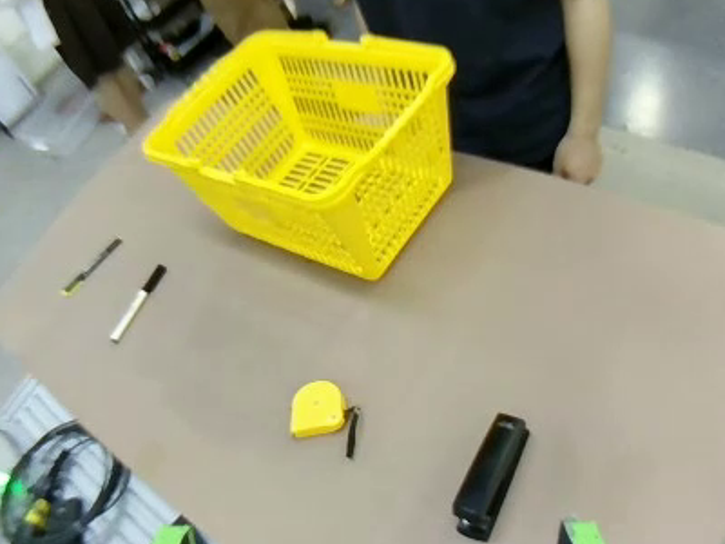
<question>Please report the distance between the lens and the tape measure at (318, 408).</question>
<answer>0.69 m.</answer>
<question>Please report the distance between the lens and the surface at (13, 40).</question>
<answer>4.06 m.</answer>
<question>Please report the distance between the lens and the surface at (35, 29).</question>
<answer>2.15 m.</answer>
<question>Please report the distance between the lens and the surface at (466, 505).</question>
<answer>0.55 m.</answer>
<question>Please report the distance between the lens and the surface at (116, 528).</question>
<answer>0.88 m.</answer>
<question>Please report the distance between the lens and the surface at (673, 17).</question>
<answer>2.46 m.</answer>
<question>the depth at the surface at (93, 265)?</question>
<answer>1.04 m.</answer>
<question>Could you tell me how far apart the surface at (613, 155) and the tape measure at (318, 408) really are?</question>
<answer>1.74 m.</answer>
